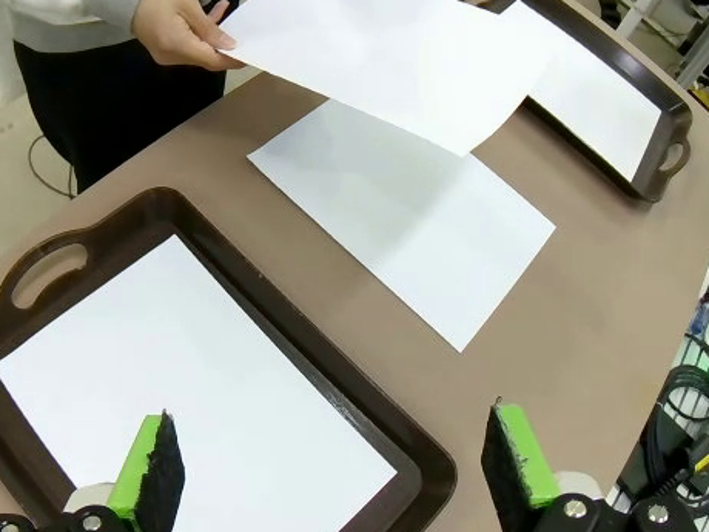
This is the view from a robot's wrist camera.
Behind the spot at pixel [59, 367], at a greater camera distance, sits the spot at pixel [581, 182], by twenty-four centimetres.
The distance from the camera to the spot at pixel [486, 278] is fifty-seven centimetres.
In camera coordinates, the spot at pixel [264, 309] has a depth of fifty centimetres.
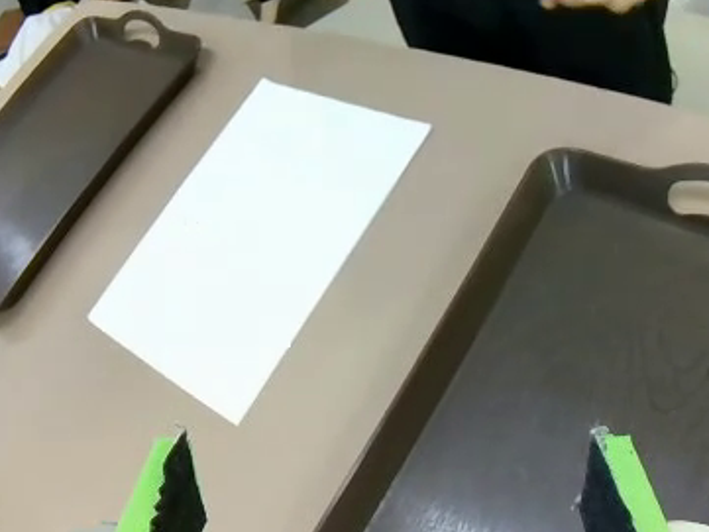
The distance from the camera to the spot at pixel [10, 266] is seventy-two centimetres.
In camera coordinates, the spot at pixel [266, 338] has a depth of fifty-five centimetres.
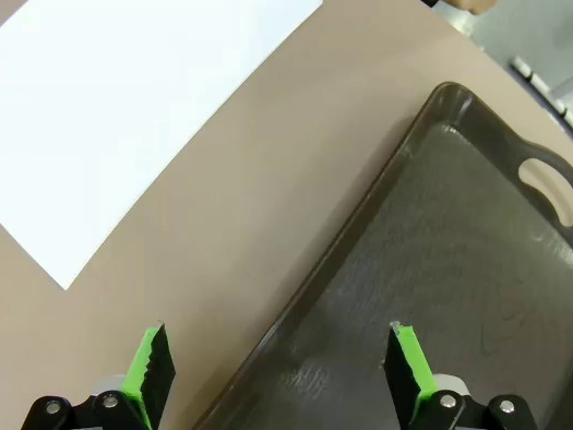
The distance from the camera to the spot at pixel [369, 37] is thirty centimetres.
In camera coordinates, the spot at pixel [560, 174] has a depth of twenty-eight centimetres.
